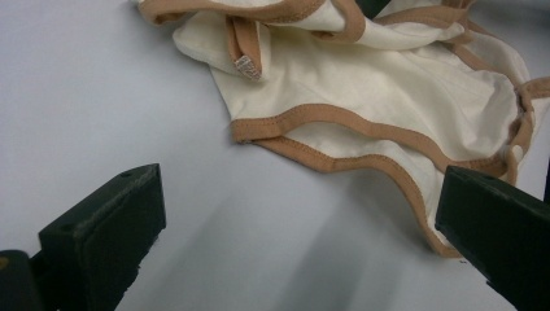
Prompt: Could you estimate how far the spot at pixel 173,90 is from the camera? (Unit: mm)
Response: 152mm

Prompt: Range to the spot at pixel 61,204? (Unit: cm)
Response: 11.5cm

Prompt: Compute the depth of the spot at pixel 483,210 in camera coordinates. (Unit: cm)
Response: 7.3cm

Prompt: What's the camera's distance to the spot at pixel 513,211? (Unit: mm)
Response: 66mm

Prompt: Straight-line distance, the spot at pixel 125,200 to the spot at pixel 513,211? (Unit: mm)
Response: 90mm

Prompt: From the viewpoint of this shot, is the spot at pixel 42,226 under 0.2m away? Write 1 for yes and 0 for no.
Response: 1

